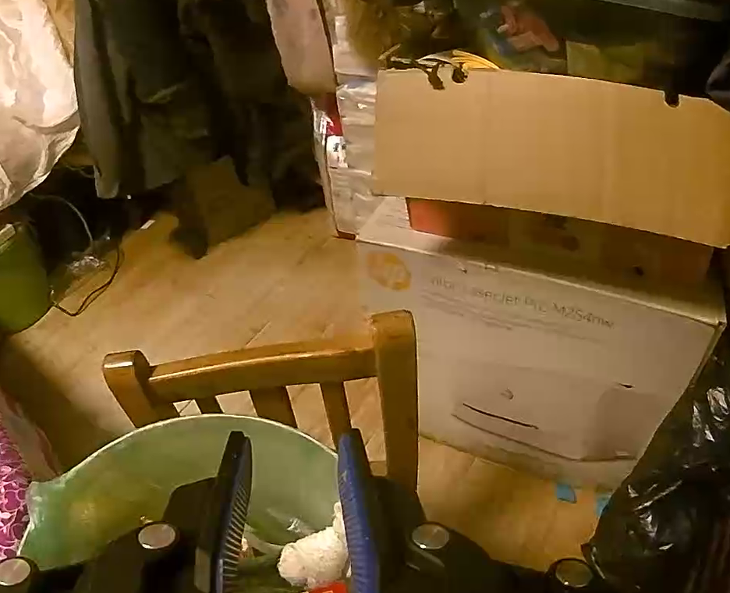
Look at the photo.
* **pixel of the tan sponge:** no tan sponge in view
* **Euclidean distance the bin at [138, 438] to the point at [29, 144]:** 124.8 cm
